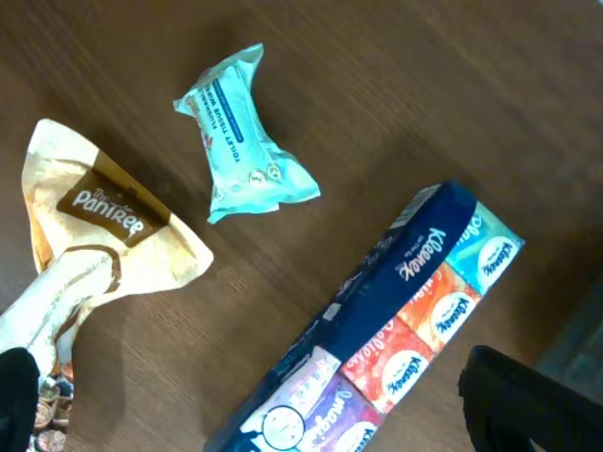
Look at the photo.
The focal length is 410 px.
tool tip to the snack pouch near (118, 250) (mm): 201
the multicolour tissue pack near (353, 364) distance from viewpoint (mm): 267
gripper advance to level with the teal wipes packet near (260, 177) (mm): 199
